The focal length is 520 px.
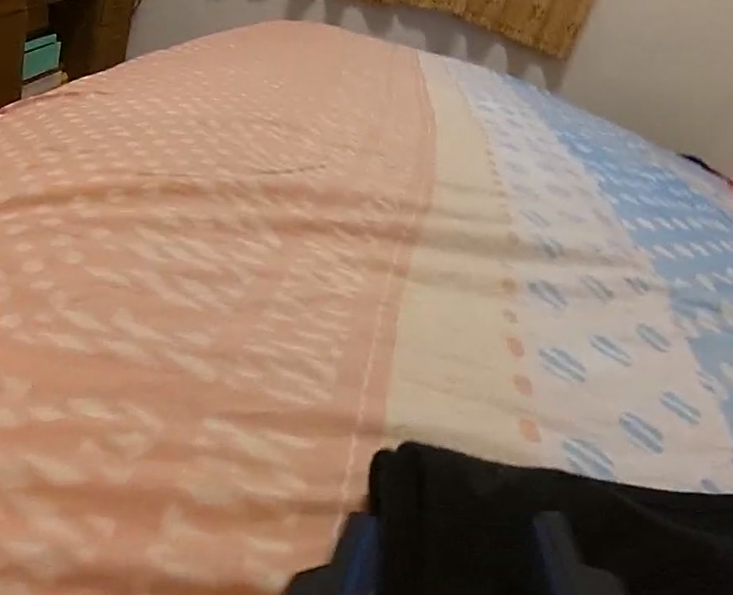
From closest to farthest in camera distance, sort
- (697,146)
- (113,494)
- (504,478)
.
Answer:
(113,494)
(504,478)
(697,146)

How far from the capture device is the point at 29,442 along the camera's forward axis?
0.135m

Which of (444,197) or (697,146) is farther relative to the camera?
(697,146)

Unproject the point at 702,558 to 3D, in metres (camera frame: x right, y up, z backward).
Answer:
(0.130, -0.098, -0.152)

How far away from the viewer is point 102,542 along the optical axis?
0.117 meters

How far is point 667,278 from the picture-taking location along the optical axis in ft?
1.431

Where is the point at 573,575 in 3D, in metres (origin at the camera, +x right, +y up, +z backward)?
(0.037, -0.051, -0.080)

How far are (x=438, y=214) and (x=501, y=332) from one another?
5.12 inches

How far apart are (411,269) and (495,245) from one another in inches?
3.71

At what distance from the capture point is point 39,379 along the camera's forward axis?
0.514 feet

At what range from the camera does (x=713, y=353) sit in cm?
34.7

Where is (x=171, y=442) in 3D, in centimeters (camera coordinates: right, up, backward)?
(-6.3, -4.3, -15.3)

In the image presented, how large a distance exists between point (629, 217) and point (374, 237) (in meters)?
0.403

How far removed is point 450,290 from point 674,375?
16.4 centimetres

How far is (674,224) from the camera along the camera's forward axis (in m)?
0.628

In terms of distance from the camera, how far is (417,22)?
6.650 feet

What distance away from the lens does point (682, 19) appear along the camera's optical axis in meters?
1.810

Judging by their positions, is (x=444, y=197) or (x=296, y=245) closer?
(x=296, y=245)

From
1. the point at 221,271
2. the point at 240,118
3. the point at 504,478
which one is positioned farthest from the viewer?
the point at 240,118

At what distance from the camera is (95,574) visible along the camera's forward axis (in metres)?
0.109

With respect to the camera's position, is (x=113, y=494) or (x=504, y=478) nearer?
(x=113, y=494)

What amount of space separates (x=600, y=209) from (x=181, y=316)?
1.596ft

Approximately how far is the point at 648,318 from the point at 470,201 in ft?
0.561
